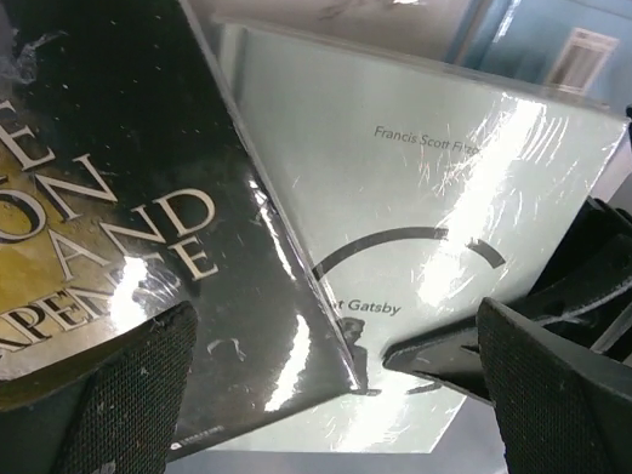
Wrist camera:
### Between the spot at pixel column 592, row 67 and the spot at pixel column 598, row 190, how far is it, in millimetres? Tell me briefly.
Estimated: 104 mm.

### What distance separates the spot at pixel column 182, row 364 from the spot at pixel column 176, row 190, in millimetres? Tell me briefly.
Around 51 mm, point to point.

### Is the spot at pixel column 176, row 190 or is the spot at pixel column 592, row 67 the farther one from the camera? Tell me briefly.
That's the spot at pixel column 592, row 67.

### Compute the depth of the spot at pixel column 231, row 124 in camera coordinates. (Unit: millimetres) Tell me briefly.
Somewhere near 127 mm.

### From the camera's point of view, is the spot at pixel column 598, row 190 or the spot at pixel column 182, row 364 farther away? Tell me briefly.
The spot at pixel column 598, row 190.

### please estimate depth for the spot at pixel column 364, row 418
(Unit: millimetres) Tell me briefly.
Around 247 mm.

### From the camera, how far is the spot at pixel column 97, row 226, in millimetres? Tell me briefly.
134 mm, roughly.

